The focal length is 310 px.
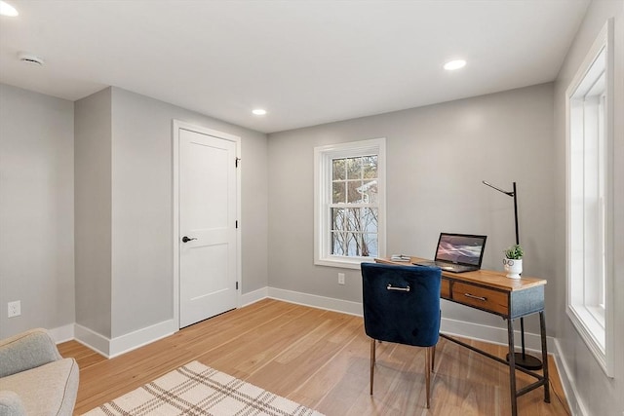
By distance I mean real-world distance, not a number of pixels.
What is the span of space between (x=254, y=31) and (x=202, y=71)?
2.42 ft

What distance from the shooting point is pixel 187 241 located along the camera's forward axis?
128 inches

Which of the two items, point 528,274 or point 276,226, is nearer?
point 528,274

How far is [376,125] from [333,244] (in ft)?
5.15

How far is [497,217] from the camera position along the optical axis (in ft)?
9.20

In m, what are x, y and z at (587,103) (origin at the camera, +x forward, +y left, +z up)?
(1.92, -1.72, 0.65)

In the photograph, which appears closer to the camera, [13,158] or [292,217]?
[13,158]

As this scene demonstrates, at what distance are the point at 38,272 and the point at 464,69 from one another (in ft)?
13.2

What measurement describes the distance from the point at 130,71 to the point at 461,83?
2.69 m

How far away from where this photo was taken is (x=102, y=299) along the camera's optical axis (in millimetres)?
2705

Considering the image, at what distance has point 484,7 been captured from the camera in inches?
63.9

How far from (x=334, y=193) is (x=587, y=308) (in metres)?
2.63

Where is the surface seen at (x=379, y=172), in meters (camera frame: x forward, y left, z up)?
(3.45, -0.76, 0.40)

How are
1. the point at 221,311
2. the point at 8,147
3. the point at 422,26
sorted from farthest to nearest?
the point at 221,311 → the point at 8,147 → the point at 422,26

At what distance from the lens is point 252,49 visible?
2041mm

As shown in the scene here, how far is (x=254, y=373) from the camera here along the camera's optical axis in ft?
7.72

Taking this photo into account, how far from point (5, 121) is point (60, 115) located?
420mm

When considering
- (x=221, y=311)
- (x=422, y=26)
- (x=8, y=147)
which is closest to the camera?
(x=422, y=26)

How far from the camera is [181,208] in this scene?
126 inches

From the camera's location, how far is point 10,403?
0.92m

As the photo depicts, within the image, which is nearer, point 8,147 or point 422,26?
point 422,26

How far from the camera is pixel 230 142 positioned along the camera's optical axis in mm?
3779

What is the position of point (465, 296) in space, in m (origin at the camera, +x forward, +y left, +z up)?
(2.18, -1.09, -0.63)
